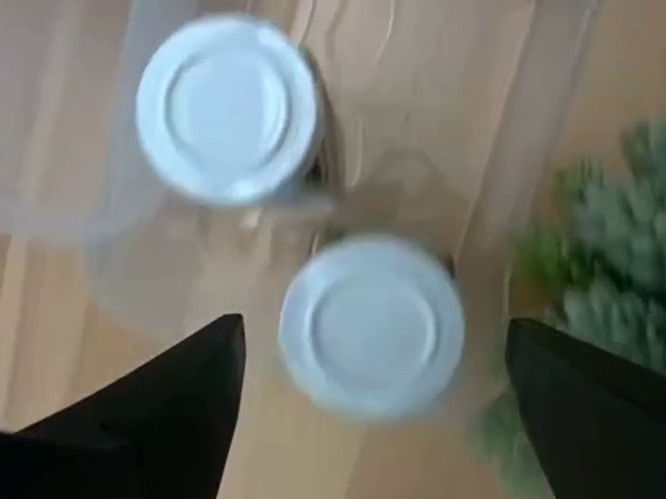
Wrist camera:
Query: How wide must the gripper open to fit around the small jar at (232, 119) (mm)? Digits only.
Result: 46
